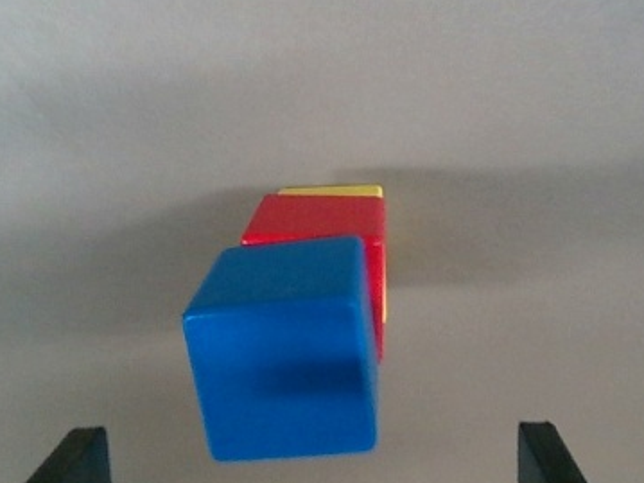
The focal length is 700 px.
How much further along its pointing direction must the tool tip go to reach the level of the red block @ (286, 216)? Round it. 0.10 meters
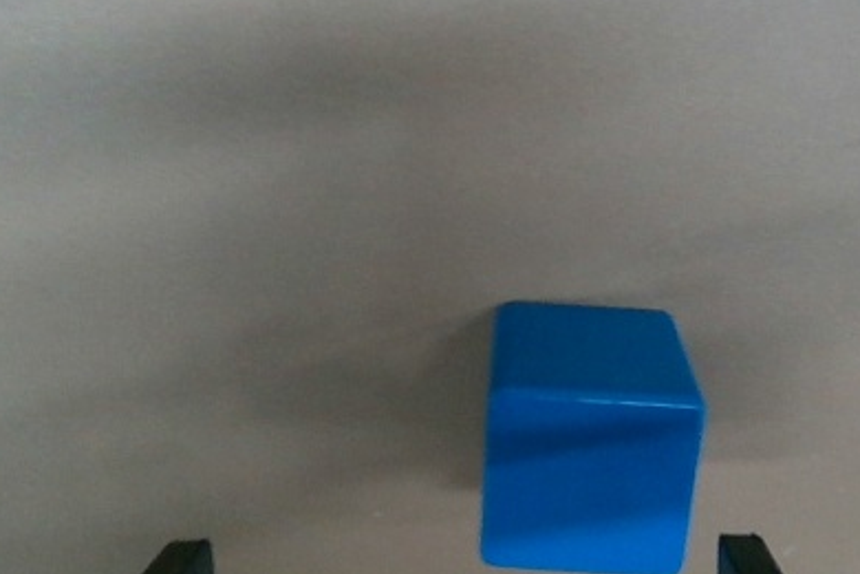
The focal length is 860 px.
How much further along its pointing direction must the tool tip go to reach the level of the blue block? Round it. 0.03 meters
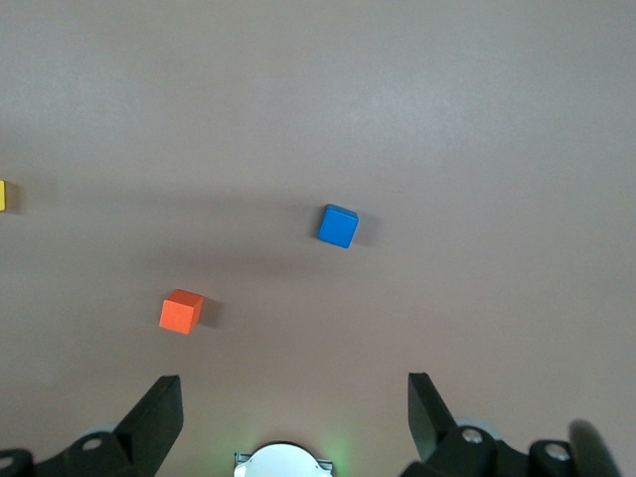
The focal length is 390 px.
How much further along its pointing direction must the tool tip go to reach the level of the blue block? Round it. 0.41 meters
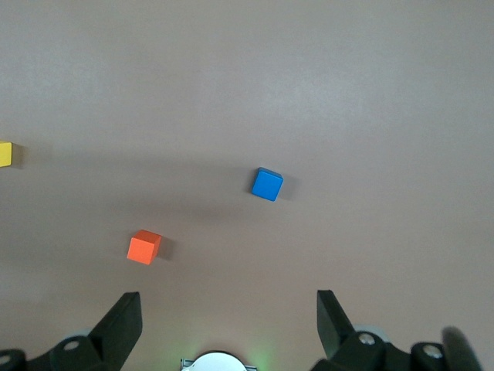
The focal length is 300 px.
How much further along its pointing direction must the tool tip go to reach the level of the blue block? Round it. 0.42 meters
